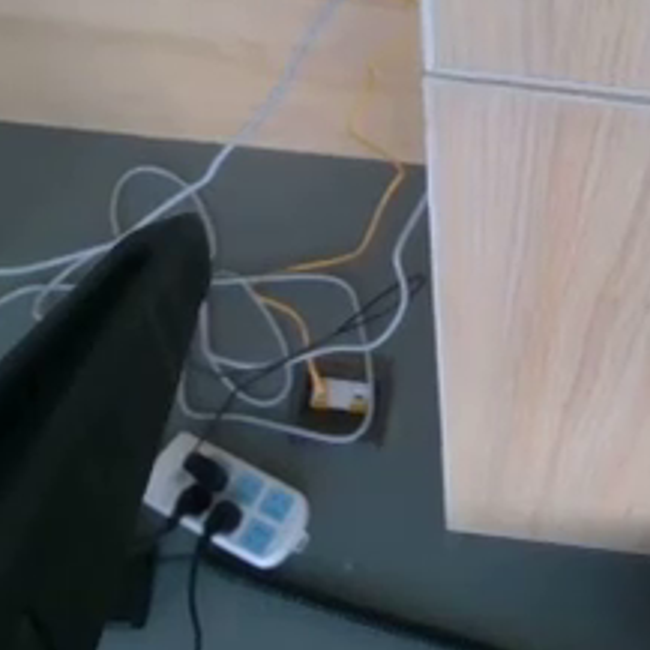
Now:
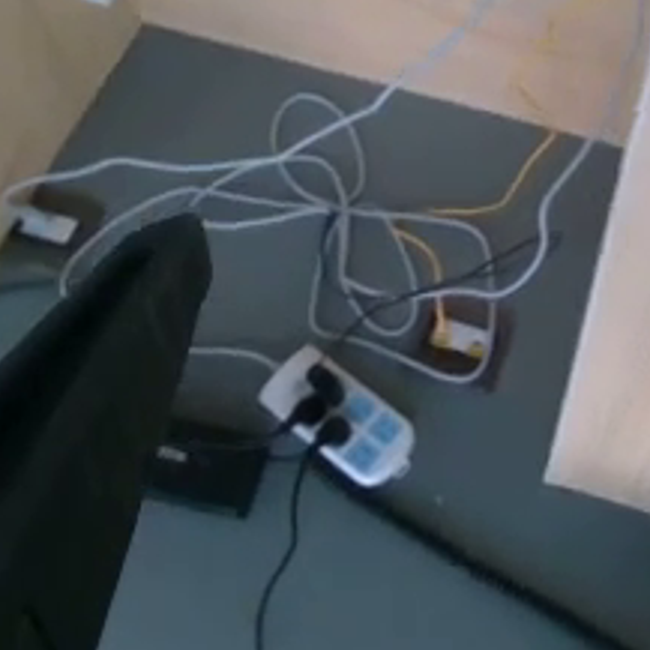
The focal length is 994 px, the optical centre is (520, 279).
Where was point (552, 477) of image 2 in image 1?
[453, 524]
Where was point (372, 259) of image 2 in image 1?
[237, 330]
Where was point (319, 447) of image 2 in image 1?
[210, 537]
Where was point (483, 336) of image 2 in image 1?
[364, 390]
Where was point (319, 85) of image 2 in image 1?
[154, 155]
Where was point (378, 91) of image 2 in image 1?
[216, 152]
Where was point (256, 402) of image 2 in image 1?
[135, 502]
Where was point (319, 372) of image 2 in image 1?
[196, 460]
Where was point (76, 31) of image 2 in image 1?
out of view
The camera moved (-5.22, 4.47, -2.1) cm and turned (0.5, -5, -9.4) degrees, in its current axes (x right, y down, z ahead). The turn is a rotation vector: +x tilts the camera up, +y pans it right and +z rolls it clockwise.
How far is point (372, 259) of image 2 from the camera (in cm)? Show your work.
In image 1: (237, 330)
Lens distortion: small
Without the rotation = (237, 330) rotated by (-0.5, 5, 9.4) degrees = (323, 299)
Disparity in x = 323 - 372 = -49 px
Pixels from centre = 323 - 520 = -197 px
Depth = (focal length * move right - pixels from centre * move ahead) / disparity = (994 * (-5.22) - (-197) * (-2.1)) / (-49) = (-5188.68 - 413.7) / (-49) = -5602.38 / (-49) = 114.3 cm
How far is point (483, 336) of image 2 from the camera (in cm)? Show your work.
In image 1: (364, 390)
Lens distortion: small
Without the rotation = (364, 390) rotated by (-0.5, 5, 9.4) degrees = (435, 378)
Disparity in x = 435 - 483 = -48 px
Pixels from centre = 435 - 520 = -85 px
Depth = (focal length * move right - pixels from centre * move ahead) / disparity = (994 * (-5.22) - (-85) * (-2.1)) / (-48) = (-5188.68 - 178.5) / (-48) = -5367.18 / (-48) = 111.8 cm
